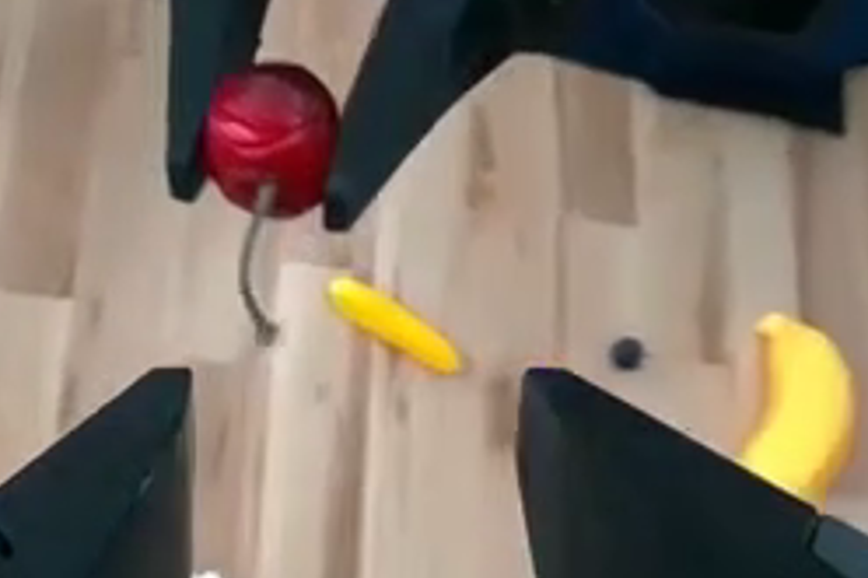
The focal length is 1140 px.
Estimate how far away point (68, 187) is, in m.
0.50
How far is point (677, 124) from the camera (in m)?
0.58
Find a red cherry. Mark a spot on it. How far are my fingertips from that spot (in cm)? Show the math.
Where the fingertips would meet: at (378, 429), depth ≈ 11.0 cm
Red cherry: at (271, 120), depth ≈ 16.8 cm
Forward = object depth − fingertip depth = 16.8 − 11.0 = 5.8 cm
Right of the fingertips ≈ -1.0 cm
Down from the fingertips ≈ -3.5 cm
Total distance = √(forward² + right² + down²) = √(5.8² + (-1.0)² + (-3.5)²) = 6.8 cm
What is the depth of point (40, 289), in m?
0.48
